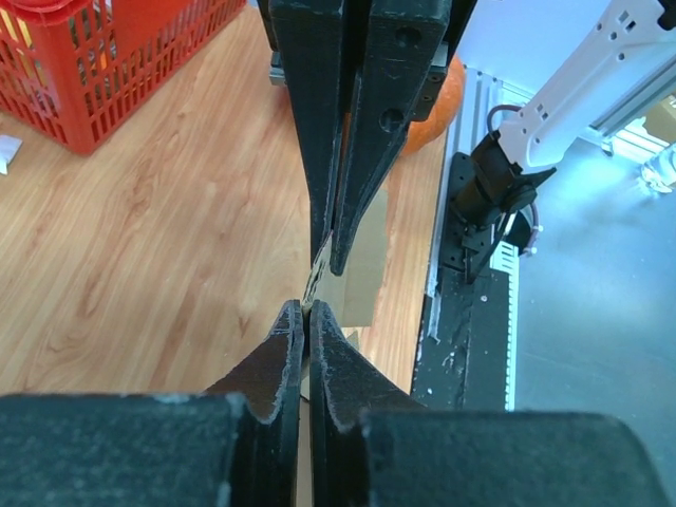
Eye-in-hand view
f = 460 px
Operator: Estimate the distance between the camera and the spot at pixel (322, 155).
Robot: approx. 6.9 in
Operator: Depth estimate for the spot at pixel (56, 350), please.
Robot: approx. 16.7 in
Operator: Find the distance between the spot at pixel (100, 59) and the camera.
Robot: approx. 16.9 in
Operator: i need the depth for the spot at pixel (605, 90)
Robot: approx. 16.6 in
Operator: Compute the depth of the spot at pixel (354, 182) in camera coordinates.
Robot: approx. 7.1 in
Operator: quick q: the spot at pixel (324, 32) under 12 in from the cam?
Robot: yes
